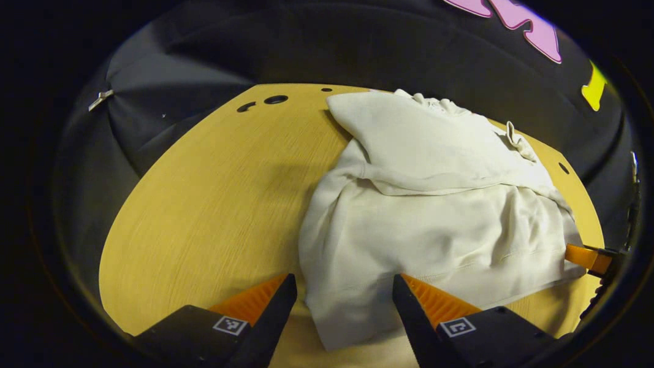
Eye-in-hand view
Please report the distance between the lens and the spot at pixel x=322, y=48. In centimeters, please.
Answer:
Its depth is about 35.8 cm.
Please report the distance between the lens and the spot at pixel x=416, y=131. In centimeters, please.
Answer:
Its depth is about 25.5 cm.
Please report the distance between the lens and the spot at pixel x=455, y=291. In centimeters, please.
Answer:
Its depth is about 11.4 cm.
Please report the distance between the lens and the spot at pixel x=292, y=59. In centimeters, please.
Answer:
Its depth is about 40.5 cm.
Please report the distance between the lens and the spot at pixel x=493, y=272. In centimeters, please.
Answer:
Its depth is about 11.6 cm.
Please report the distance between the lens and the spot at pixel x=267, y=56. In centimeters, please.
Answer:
Its depth is about 40.0 cm.
